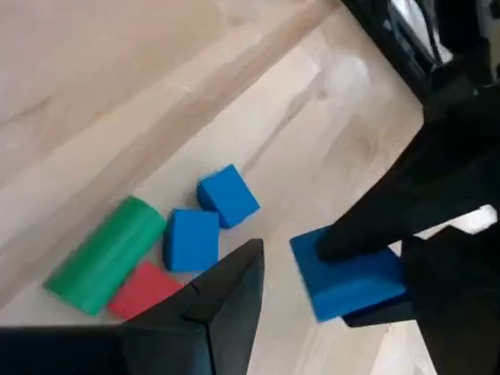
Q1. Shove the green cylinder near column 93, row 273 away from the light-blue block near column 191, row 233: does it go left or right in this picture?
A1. left

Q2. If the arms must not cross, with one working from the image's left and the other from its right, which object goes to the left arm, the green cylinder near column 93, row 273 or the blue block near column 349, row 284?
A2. the green cylinder

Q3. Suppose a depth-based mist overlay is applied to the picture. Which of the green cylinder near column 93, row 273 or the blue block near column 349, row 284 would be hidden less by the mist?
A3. the blue block

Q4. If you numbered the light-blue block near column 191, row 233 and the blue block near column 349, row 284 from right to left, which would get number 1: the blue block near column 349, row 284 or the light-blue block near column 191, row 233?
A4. the blue block

